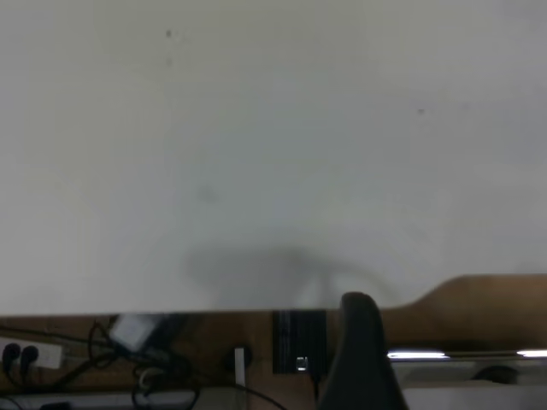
Estimate the distance between the camera and the surface at (76, 194).
(A) 22.9 centimeters (B) 12.5 centimeters (C) 42.2 centimeters (D) 6.8 centimeters
C
Quick one: depth of the surface at (243, 309)?
(A) 59.3 centimeters (B) 41.6 centimeters
B
At what distance from the camera does the surface at (420, 233) appear?
(A) 41.7 centimeters (B) 80.3 centimeters (C) 297.2 centimeters (D) 154.5 centimeters
A
What's the distance between the surface at (420, 233) and the surface at (35, 232)?
(A) 30.7 centimeters (B) 17.6 centimeters (C) 53.5 centimeters
A
The surface at (35, 232) is how far from the camera?
(A) 22.5 centimeters (B) 42.1 centimeters
B
I want to know how far the surface at (20, 267) is from the camera.
(A) 41.9 centimeters (B) 19.8 centimeters
A
